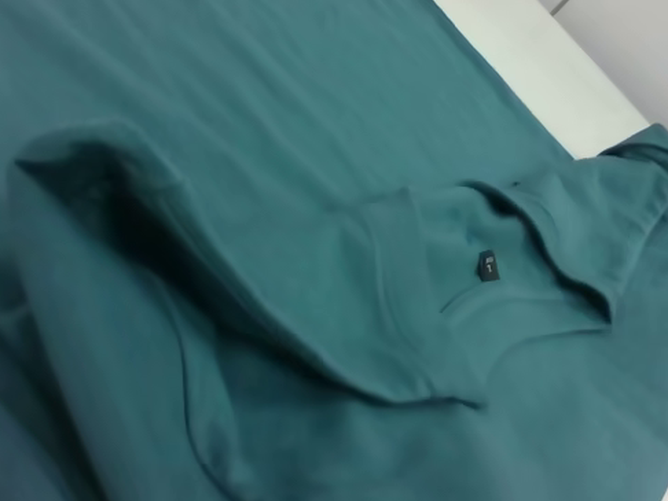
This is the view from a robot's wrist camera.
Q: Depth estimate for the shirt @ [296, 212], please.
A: 12.9 in.
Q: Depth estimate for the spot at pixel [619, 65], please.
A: 35.3 in.
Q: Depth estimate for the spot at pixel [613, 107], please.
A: 31.4 in.
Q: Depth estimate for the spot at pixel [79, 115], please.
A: 10.8 in.
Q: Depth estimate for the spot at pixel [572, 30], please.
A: 36.0 in.
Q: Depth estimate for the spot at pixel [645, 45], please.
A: 34.7 in.
